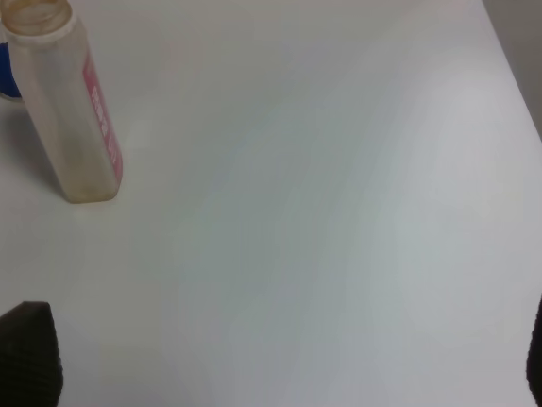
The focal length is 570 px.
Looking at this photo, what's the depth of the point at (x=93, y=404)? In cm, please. 32.8 cm
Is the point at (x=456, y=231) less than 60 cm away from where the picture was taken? Yep
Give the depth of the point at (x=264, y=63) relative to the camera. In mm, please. 516 mm
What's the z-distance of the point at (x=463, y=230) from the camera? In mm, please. 410 mm
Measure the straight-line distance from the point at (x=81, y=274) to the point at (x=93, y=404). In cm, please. 8.9 cm
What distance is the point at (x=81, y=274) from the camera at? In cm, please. 38.0 cm
